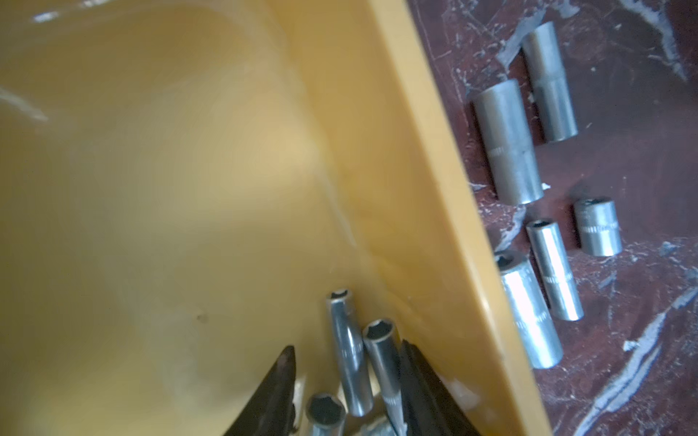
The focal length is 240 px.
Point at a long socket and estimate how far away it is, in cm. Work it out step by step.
Position in the image: (350, 353)
Edges: (335, 356), (363, 350)
Apparent size = √((363 − 335)² + (356 − 350)²) = 29 px
Actual size ≈ 1.1 cm
Depth = focal length × actual size / apparent size = 240 × 1.1 / 29 = 9.1 cm
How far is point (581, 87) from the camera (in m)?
0.122
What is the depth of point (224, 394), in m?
0.099
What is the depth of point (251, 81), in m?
0.093
